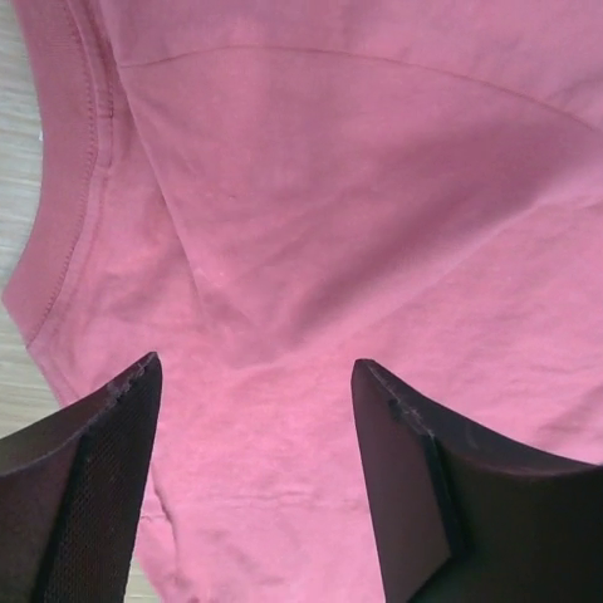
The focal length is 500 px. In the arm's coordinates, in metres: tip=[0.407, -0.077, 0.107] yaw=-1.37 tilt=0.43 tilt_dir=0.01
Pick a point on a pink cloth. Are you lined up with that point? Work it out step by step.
Pink cloth: at (293, 187)
Where the gripper would land: (244, 256)
Gap right in the image ≈ 0.021 m
Gap up in the image ≈ 0.032 m
Image right, in the arm's axes = (cos(yaw), sin(yaw)) = (cos(-1.37), sin(-1.37)) = (0.199, -0.980)
Image up, in the arm's axes = (-sin(yaw), cos(yaw)) = (0.980, 0.199)
Move = gap right × image right + gap up × image up = 0.021 × (0.199, -0.980) + 0.032 × (0.980, 0.199) = (0.036, -0.014) m
Goal = tip + move = (0.407, -0.077) + (0.036, -0.014) = (0.443, -0.091) m
Length of the move = √(0.036² + (-0.014)²) = 0.039 m
Lined up (within 0.02 m)? 0.039 ≥ 0.02, so no
